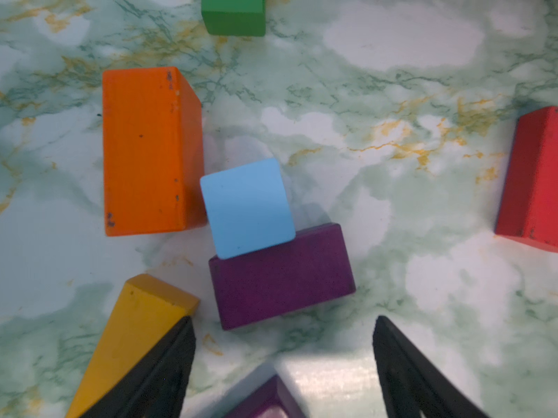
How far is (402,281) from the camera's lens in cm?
11.9

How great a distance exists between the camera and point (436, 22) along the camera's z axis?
0.121m

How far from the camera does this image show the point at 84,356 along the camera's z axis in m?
0.114

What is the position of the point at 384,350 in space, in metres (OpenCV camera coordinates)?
(0.039, 0.049, 0.089)

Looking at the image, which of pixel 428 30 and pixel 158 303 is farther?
pixel 428 30

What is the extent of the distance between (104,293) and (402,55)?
0.616ft

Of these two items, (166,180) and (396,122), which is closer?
(166,180)

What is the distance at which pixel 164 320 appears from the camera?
0.329 ft

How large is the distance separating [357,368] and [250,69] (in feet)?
0.493

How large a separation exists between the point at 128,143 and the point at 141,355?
80 millimetres

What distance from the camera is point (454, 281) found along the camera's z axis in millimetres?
120

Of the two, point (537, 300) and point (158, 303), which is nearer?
point (158, 303)

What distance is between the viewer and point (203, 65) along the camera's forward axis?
0.385ft

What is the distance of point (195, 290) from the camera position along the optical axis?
11.6 cm

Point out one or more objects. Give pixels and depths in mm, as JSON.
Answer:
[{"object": "light blue cube", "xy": [247, 208], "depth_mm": 89}, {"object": "purple bar", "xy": [281, 277], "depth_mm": 103}, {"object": "orange block", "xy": [150, 151], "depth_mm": 87}, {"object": "yellow wedge", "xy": [136, 326], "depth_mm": 100}]

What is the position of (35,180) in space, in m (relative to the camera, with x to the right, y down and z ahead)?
(-0.119, -0.013, 0.114)

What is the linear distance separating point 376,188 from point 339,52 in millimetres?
70

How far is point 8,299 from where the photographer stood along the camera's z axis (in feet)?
0.371
